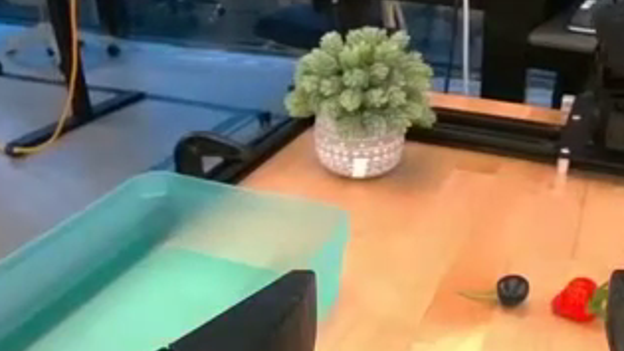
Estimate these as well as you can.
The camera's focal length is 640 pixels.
depth reading for the point at 4,234:
256cm
far object the point at 165,125 vs the point at 361,147:
The point at 165,125
farther from camera (the point at 260,284 vs the point at 56,177):
The point at 56,177
true distance the point at 165,125 to the point at 56,177:
67cm
direct distance the point at 4,234–the point at 246,284:
232cm
measured depth of the point at 246,284:
51cm
estimated 3D distance, the point at 361,147 to the point at 260,284:
20cm
